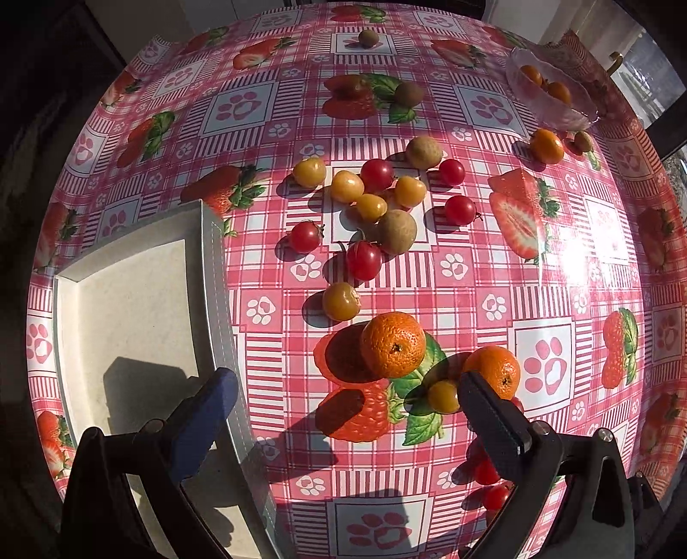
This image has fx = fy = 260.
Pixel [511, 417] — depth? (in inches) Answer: 2.7in
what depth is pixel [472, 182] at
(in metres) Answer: 0.178m
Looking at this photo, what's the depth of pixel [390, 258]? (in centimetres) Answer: 17.1cm
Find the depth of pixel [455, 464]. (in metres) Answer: 0.146m
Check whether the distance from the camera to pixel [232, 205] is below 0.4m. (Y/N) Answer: Y
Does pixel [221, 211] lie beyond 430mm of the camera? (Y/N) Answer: N
